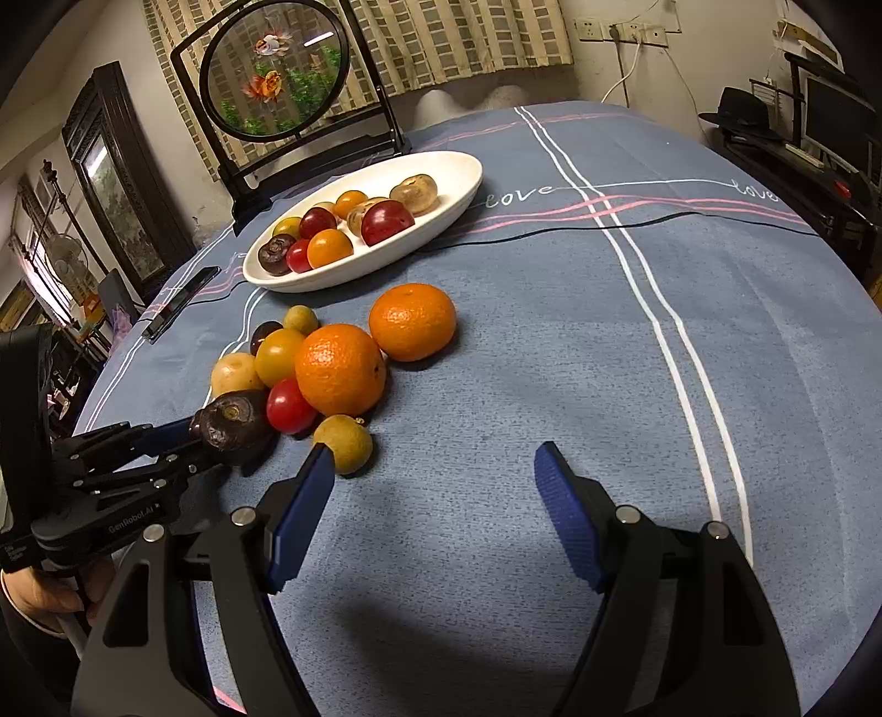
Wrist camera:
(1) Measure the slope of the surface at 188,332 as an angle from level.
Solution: About 0 degrees
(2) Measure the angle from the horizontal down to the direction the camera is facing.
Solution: About 46 degrees
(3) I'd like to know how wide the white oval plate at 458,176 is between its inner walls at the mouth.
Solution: About 0.244 m
